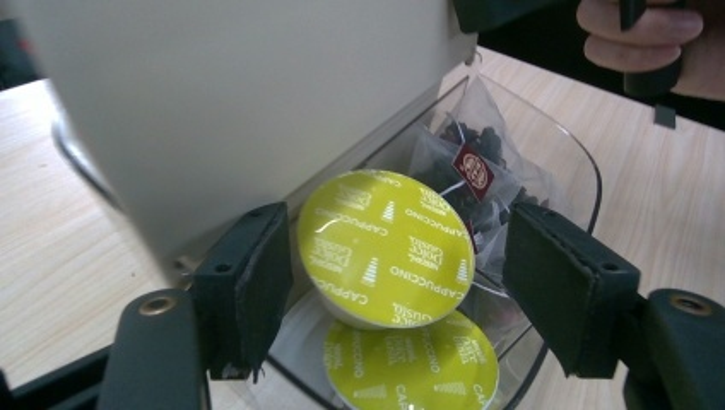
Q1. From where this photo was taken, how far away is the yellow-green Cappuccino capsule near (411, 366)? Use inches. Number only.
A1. 4.2

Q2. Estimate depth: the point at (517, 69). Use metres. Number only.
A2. 0.444

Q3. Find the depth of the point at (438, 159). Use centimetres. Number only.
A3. 15.0

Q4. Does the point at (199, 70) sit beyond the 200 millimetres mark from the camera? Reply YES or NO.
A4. NO

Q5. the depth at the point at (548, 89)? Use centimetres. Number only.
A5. 41.5

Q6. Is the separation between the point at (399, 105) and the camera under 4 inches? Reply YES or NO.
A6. NO

